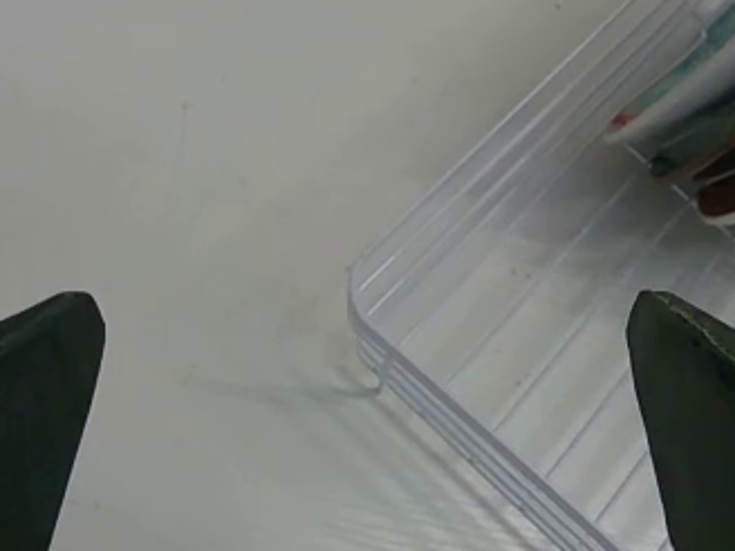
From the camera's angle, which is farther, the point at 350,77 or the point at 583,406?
the point at 350,77

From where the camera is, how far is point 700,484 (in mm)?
117

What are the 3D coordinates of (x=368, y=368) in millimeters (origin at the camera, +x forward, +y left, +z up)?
(413, -1, -43)

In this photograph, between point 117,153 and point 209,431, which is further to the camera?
point 117,153

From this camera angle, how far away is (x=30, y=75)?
1.438ft

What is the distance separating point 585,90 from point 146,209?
24.9cm

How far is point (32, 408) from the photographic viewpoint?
0.13 meters

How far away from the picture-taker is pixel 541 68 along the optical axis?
19.18 inches

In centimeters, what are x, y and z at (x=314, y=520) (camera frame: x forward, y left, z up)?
(38.6, 2.2, -10.5)

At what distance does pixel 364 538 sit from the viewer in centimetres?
38.6

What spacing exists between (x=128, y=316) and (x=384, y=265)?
122mm

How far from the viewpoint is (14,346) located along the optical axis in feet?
0.40

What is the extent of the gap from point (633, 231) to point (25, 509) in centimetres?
38.8

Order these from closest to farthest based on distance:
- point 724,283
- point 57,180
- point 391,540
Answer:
point 391,540
point 57,180
point 724,283

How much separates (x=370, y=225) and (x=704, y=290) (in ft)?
0.58

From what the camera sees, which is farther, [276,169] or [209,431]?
[276,169]

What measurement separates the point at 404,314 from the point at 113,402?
0.453 feet

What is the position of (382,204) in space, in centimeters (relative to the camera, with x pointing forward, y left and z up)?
(44.2, -0.8, 3.6)

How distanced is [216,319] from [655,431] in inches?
11.64

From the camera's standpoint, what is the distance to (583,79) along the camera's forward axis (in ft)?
1.60

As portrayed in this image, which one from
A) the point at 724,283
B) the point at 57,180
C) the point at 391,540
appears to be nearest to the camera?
the point at 391,540

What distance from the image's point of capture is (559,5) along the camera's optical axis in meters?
0.51

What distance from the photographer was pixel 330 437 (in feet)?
1.31
